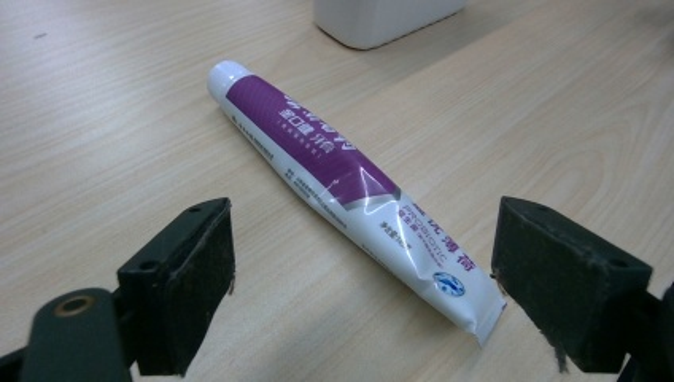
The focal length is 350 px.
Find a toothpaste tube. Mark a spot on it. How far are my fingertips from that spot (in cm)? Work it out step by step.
Where the fingertips would meet: pixel (366, 214), depth: about 11.4 cm
Toothpaste tube: pixel (333, 177), depth: about 16.4 cm
Forward = object depth - fingertip depth = 16.4 - 11.4 = 5.0 cm
Right of the fingertips: about -1.2 cm
Down from the fingertips: about -1.4 cm
Distance = sqrt(forward^2 + right^2 + down^2) = sqrt(5.0^2 + (-1.2)^2 + (-1.4)^2) = 5.3 cm
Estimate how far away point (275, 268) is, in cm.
15.9
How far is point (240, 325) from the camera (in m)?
0.142
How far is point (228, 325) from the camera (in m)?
0.142
